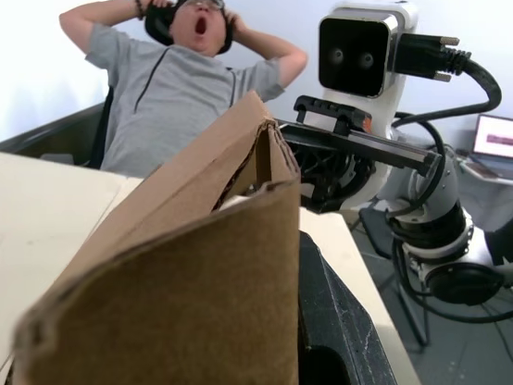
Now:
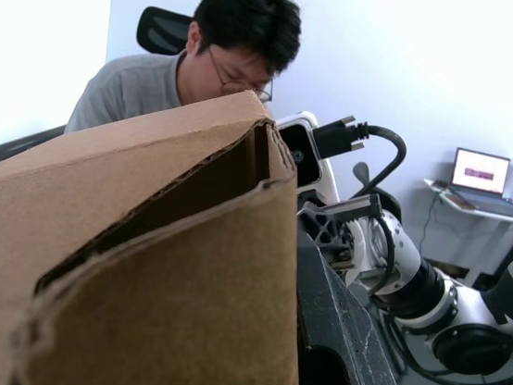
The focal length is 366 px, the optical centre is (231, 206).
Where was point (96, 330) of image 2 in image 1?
on the gripper
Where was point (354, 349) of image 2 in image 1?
on the gripper
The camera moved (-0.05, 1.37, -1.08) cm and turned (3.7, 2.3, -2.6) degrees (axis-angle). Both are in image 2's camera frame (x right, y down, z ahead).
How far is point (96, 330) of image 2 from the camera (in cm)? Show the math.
Same point in image 1: it moves with the camera, so can't triangulate
Estimated depth ≈ 5.1 cm
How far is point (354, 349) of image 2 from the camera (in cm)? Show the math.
Same point in image 1: it moves with the camera, so can't triangulate
Estimated depth ≈ 6.2 cm
